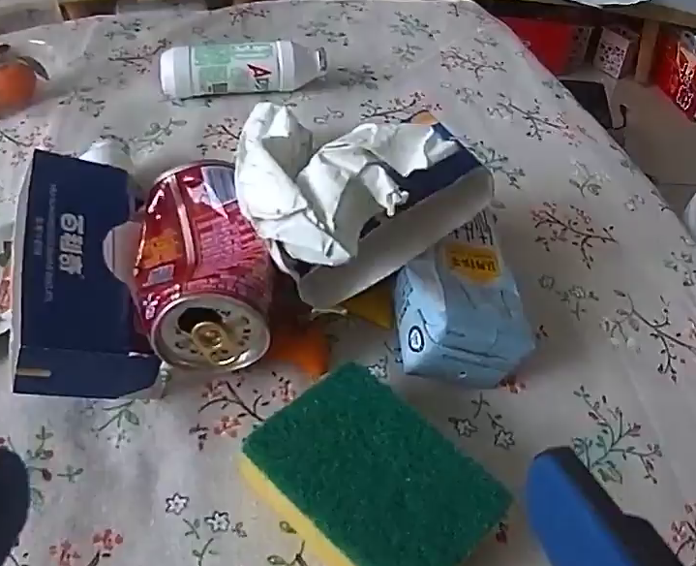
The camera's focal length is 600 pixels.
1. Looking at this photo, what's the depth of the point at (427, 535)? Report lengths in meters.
Around 0.188 m
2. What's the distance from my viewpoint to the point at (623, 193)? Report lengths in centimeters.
Around 37.4 cm
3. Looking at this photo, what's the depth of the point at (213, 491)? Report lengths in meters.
Around 0.222 m
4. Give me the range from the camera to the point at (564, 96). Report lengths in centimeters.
Around 45.4 cm
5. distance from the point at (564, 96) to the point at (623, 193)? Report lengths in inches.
Around 4.8 in
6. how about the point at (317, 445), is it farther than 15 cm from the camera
Yep
